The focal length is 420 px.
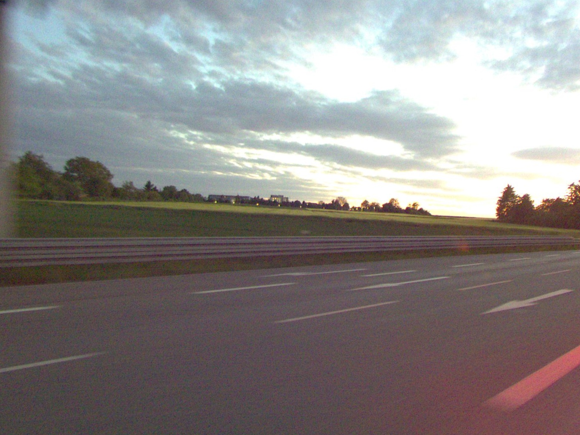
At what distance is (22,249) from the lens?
37.0ft

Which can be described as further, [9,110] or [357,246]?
[357,246]

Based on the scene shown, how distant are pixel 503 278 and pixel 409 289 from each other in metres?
4.37

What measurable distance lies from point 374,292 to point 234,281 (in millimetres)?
3937

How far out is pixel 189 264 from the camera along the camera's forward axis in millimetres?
14819

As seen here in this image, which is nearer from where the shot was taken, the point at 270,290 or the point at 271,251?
the point at 270,290

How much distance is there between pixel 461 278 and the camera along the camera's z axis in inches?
497

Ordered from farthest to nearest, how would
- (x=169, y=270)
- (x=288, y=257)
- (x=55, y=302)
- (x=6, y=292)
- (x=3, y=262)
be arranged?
(x=288, y=257) → (x=169, y=270) → (x=3, y=262) → (x=6, y=292) → (x=55, y=302)

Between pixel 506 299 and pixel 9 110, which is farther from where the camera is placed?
pixel 9 110

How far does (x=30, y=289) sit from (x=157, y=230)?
15.7 meters

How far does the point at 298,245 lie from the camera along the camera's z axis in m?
17.7

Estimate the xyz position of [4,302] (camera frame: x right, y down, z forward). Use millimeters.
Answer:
(-5548, 1589, 8224)

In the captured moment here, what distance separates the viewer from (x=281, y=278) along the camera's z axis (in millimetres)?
12462

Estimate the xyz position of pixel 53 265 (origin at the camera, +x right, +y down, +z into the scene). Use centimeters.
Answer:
(-662, 131, 1182)

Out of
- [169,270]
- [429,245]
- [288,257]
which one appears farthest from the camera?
[429,245]

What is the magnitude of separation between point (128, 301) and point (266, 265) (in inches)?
341

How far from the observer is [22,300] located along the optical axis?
8447 mm

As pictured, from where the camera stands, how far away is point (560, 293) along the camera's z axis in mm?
9659

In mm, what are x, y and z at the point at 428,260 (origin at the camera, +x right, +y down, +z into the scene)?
(6842, 2018, 20214)

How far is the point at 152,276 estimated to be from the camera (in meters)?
12.9

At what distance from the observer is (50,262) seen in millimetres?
11648

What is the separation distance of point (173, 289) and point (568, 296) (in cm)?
918

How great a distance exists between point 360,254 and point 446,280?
35.4 feet
